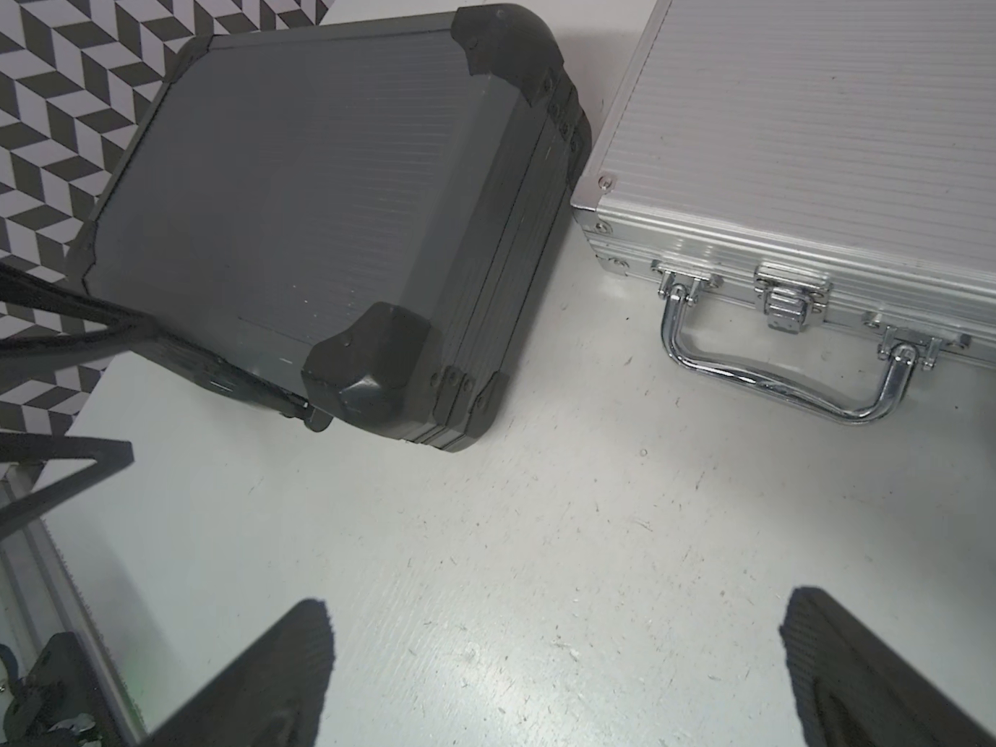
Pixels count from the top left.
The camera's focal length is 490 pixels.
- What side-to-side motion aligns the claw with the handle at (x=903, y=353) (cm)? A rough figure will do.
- 16 centimeters to the right
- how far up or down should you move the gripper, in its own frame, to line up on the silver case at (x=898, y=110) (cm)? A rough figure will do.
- 8 centimeters up
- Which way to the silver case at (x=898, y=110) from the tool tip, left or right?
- right
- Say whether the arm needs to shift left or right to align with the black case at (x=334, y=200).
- left
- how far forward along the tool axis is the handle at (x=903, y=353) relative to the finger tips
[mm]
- 115 millimeters
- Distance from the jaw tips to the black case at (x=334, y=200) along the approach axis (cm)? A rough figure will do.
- 18 centimeters
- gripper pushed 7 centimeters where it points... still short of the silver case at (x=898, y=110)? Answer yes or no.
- yes
